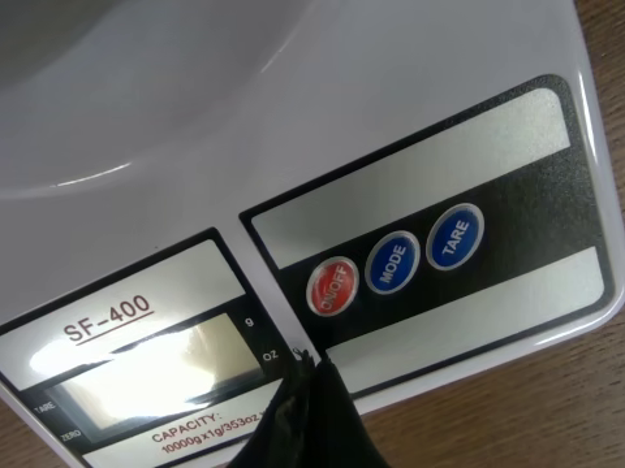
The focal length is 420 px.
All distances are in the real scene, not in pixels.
How far is it from point x=143, y=241 over to point x=565, y=267? A rough figure will do.
92mm.
How far off is point x=401, y=107 from whoever took this picture? A rough figure will do.
80mm.
What's the camera's distance to point x=143, y=241? A rough figure will do.
91mm.
how far away is point x=322, y=273 from the camera in this shot
A rough figure will do.
93mm.
I want to know how far point x=158, y=129 is from the camera. A rough figure will do.
83mm.
Which is the more distant of point x=448, y=328 and point x=344, y=393?
Point x=448, y=328.
I'm wondering how far point x=158, y=129 is from point x=401, y=107. A rough figure will do.
47mm.
Calculate the distance from point x=448, y=328 to point x=344, y=393. A rough figure will do.
34mm.
